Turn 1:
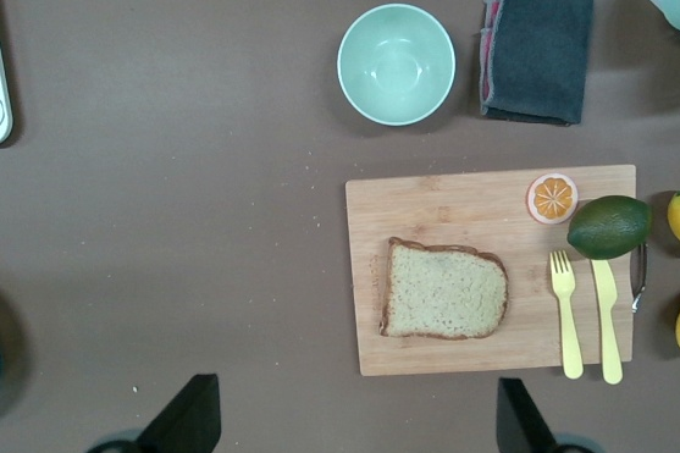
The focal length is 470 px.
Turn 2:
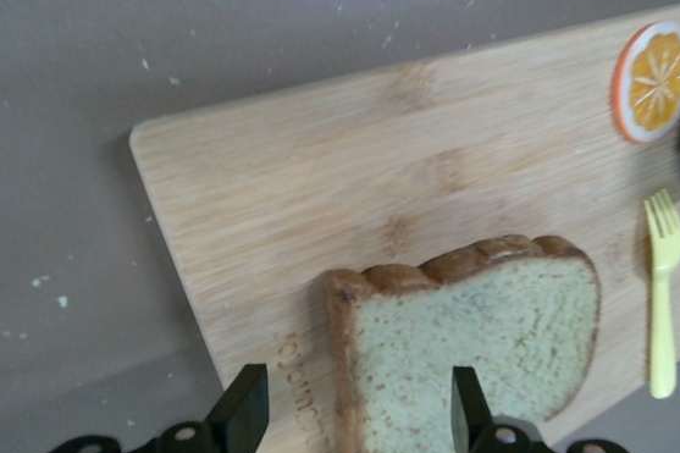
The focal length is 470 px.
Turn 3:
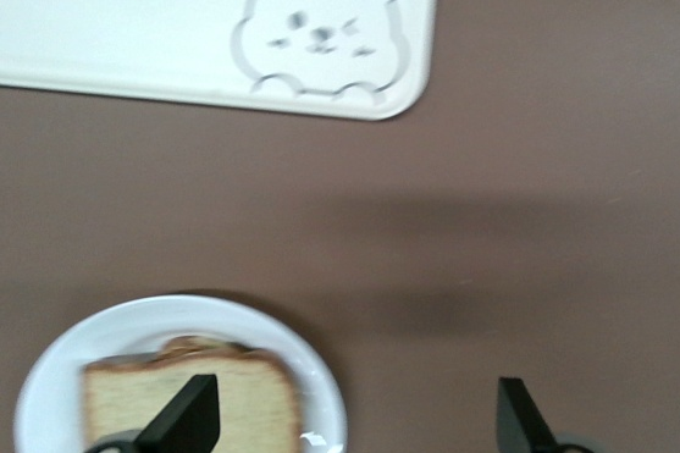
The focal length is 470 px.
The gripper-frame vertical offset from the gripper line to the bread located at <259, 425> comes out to 10.6 centimeters down.
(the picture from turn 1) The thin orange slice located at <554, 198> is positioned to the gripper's right.
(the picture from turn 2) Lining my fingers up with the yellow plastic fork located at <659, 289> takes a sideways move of 17.4 centimeters right.
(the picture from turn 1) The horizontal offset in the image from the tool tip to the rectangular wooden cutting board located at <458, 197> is 8.8 centimeters right.
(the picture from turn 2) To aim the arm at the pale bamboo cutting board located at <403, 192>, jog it 1.5 centimeters right and 6.6 centimeters up.
